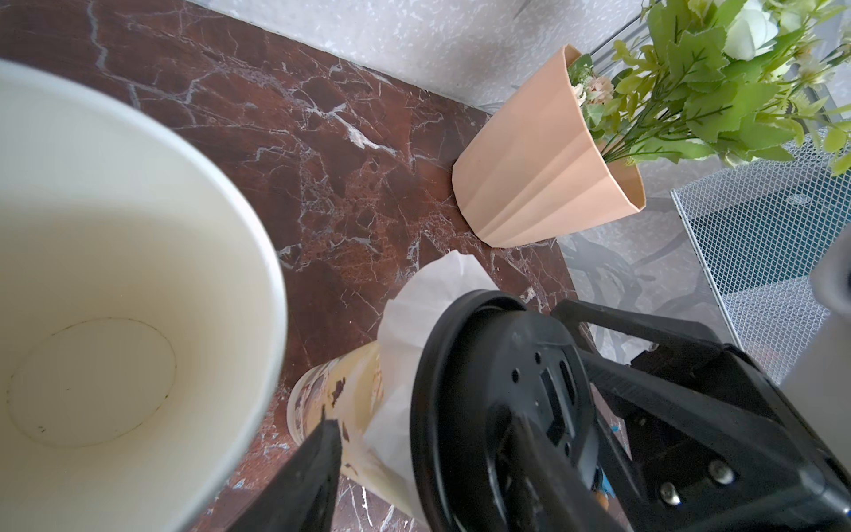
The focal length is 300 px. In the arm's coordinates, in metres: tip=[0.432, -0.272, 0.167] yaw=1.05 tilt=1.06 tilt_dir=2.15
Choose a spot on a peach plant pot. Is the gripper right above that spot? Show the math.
Peach plant pot: pixel (536, 187)
Spot straight below the gripper: (423, 433)
Error right in the picture ≈ 0.197 m
Error up in the picture ≈ 0.215 m
Picture right, in the arm's axes = (cos(yaw), sin(yaw)) = (cos(1.05), sin(1.05)) = (0.498, 0.867)
Picture up, in the arm's axes = (-sin(yaw), cos(yaw)) = (-0.867, 0.498)
Move = error right × picture right + error up × picture up = 0.197 × (0.498, 0.867) + 0.215 × (-0.867, 0.498) = (-0.088, 0.278) m
Goal = tip + move = (0.432, -0.272) + (-0.088, 0.278) = (0.344, 0.006) m
Distance to move = √((-0.088)² + 0.278²) = 0.292 m
Lined up (within 0.02 m)? 0.292 ≥ 0.02, so no
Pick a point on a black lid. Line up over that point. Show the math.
Black lid: pixel (501, 368)
Spot straight below the gripper: (423, 433)
Error right in the picture ≈ 0.011 m
Error up in the picture ≈ 0.018 m
Picture right, in the arm's axes = (cos(yaw), sin(yaw)) = (cos(1.05), sin(1.05)) = (0.498, 0.867)
Picture up, in the arm's axes = (-sin(yaw), cos(yaw)) = (-0.867, 0.498)
Move = error right × picture right + error up × picture up = 0.011 × (0.498, 0.867) + 0.018 × (-0.867, 0.498) = (-0.010, 0.019) m
Goal = tip + move = (0.432, -0.272) + (-0.010, 0.019) = (0.422, -0.253) m
Distance to move = √((-0.010)² + 0.019²) = 0.021 m
Lined up before moving (within 0.02 m)? 0.021 ≥ 0.02, so no
